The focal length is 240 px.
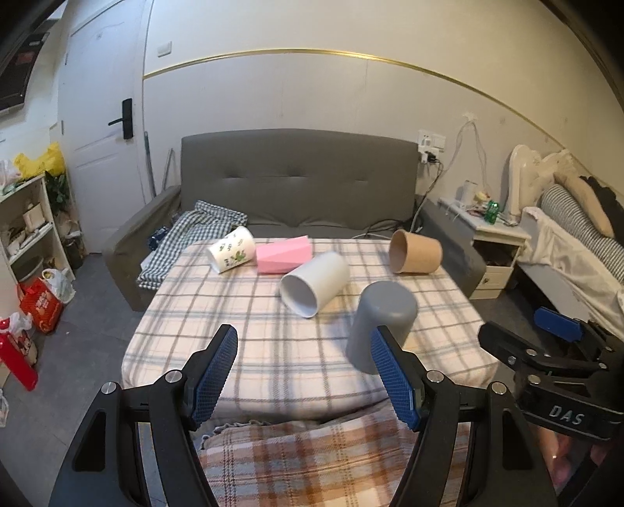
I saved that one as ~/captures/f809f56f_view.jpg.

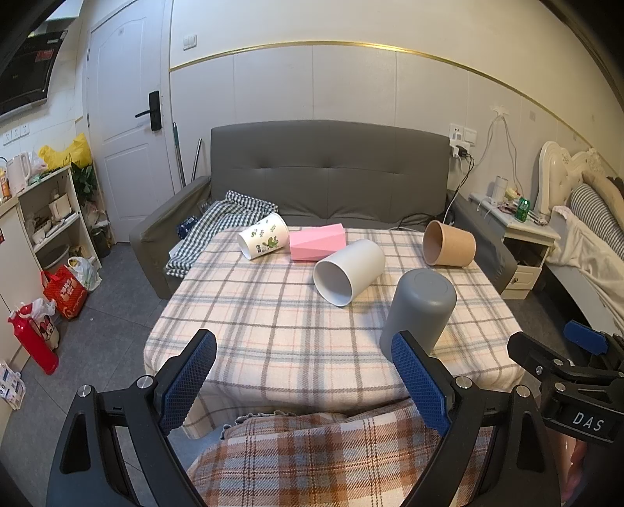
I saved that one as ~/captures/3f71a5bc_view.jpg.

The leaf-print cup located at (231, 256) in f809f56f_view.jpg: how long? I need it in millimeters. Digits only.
90
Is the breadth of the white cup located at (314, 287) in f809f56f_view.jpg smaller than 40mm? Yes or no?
No.
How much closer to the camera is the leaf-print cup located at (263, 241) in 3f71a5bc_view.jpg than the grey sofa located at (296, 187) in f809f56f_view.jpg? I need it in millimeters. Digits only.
619
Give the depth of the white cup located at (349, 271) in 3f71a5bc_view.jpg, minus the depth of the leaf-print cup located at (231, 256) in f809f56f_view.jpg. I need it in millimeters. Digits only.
-114
